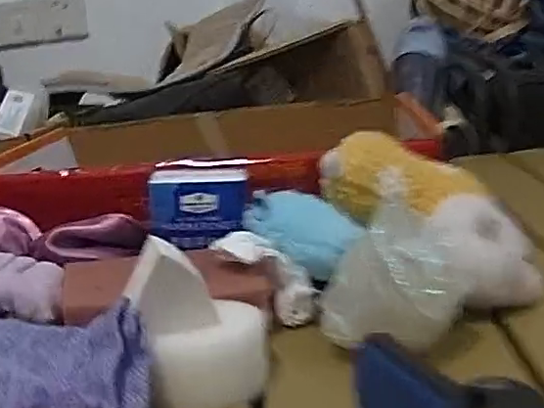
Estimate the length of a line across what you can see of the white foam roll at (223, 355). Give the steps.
Actual span ≈ 4.8 cm
Endpoints: (152, 359), (267, 353)
Apparent span = √((267 - 152)² + (359 - 353)²) = 115 px
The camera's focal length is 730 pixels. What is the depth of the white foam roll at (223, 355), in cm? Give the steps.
Depth = focal length × actual span / apparent span = 730 × 4.8 / 115 = 30.5 cm
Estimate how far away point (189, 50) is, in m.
0.931
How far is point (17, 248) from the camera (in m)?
0.428
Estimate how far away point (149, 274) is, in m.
0.290
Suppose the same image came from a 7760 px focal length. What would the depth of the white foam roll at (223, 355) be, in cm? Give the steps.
Depth = focal length × actual span / apparent span = 7760 × 4.8 / 115 = 323.9 cm
